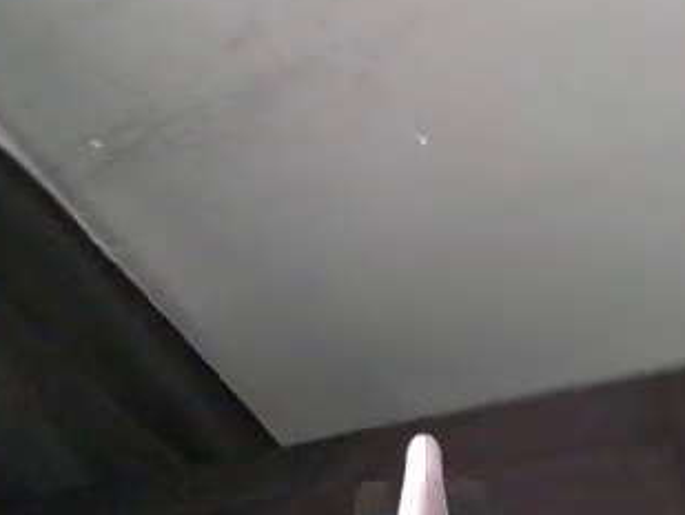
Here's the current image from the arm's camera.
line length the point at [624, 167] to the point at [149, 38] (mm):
430
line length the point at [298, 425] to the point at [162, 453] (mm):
161
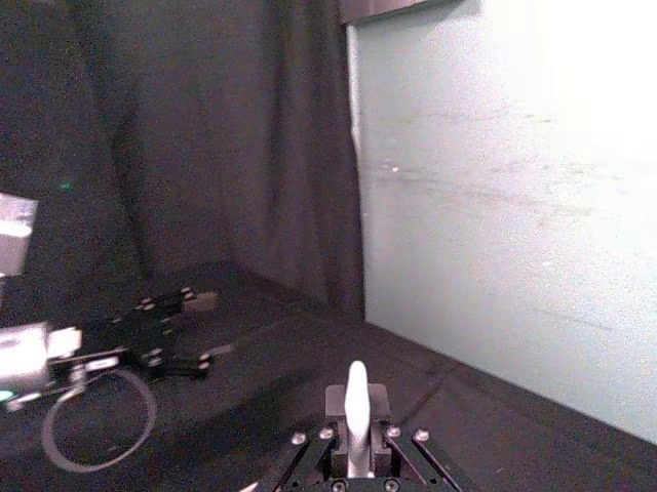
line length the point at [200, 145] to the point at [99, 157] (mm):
184
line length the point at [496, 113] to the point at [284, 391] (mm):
561
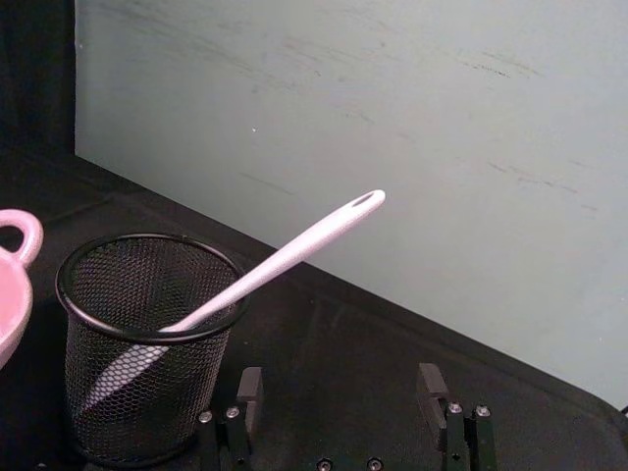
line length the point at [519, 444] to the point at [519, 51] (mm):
524
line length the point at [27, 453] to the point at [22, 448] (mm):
5
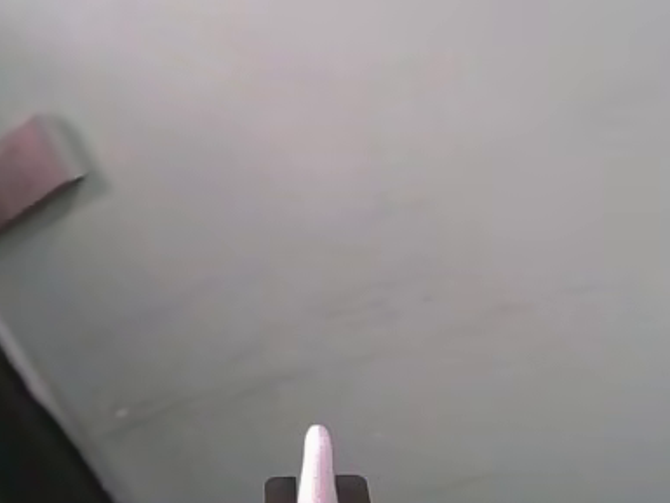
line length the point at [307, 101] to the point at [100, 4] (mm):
254
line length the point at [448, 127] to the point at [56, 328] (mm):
571
